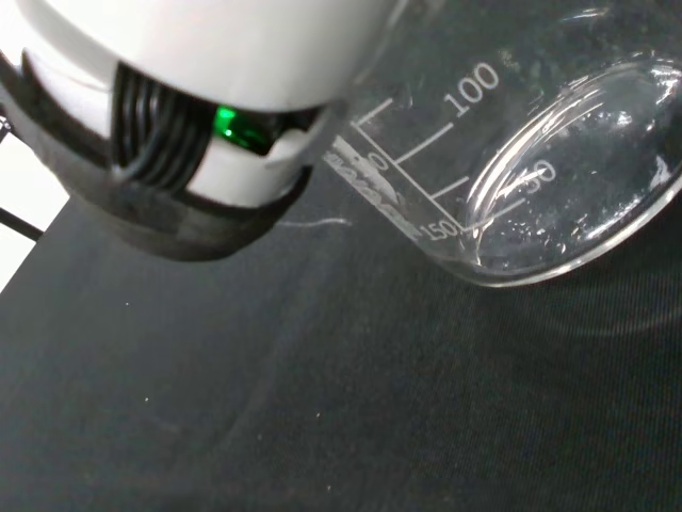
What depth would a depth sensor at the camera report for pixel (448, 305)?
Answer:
About 15.5cm
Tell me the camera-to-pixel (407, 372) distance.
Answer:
About 15.0cm
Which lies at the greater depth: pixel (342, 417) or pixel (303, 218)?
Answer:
Pixel (303, 218)
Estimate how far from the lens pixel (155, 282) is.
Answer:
About 31.7cm
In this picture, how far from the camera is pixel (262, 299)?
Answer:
About 22.6cm
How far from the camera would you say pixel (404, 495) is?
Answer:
About 12.9cm
